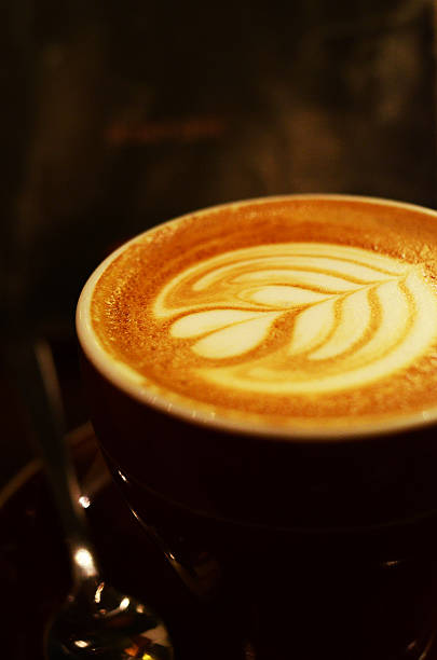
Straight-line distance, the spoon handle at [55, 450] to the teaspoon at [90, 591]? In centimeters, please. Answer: 5.4 centimeters
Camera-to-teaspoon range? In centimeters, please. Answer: 21.2 centimeters
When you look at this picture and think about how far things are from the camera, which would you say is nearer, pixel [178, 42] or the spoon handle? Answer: The spoon handle
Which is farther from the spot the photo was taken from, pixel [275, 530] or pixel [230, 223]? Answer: Pixel [230, 223]
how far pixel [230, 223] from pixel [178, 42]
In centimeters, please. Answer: 13.3 centimeters
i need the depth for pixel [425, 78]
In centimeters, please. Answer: 34.4 centimeters
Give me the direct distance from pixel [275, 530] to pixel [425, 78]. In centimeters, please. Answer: 23.0 centimeters
